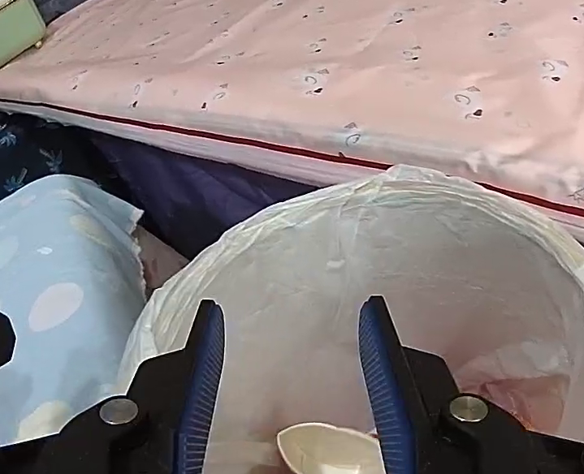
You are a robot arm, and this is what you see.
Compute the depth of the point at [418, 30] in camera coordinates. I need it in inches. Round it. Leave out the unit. 16
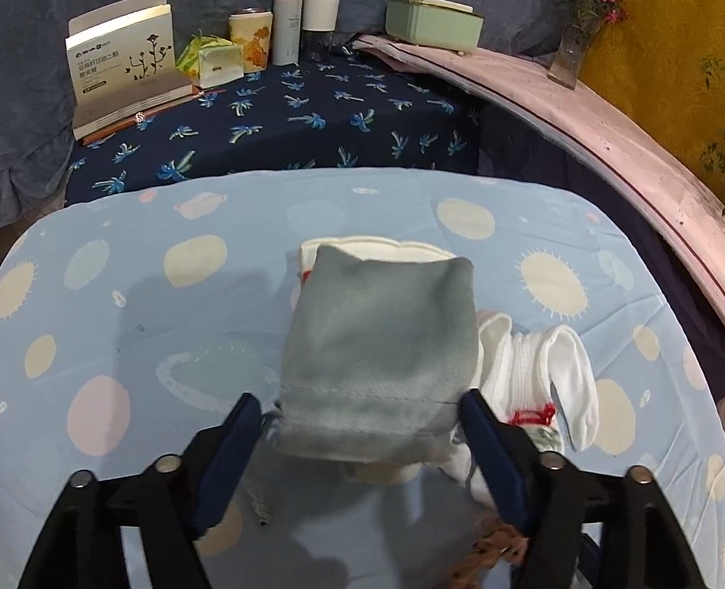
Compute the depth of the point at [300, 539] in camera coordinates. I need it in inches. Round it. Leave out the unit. 4
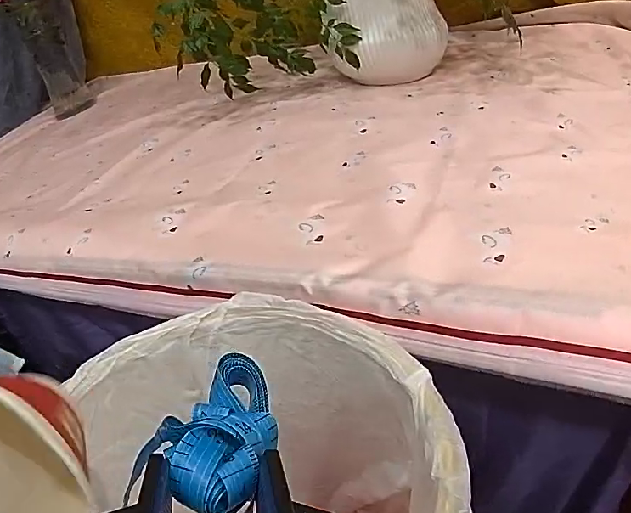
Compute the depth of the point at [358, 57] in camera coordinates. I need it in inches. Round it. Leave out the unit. 24
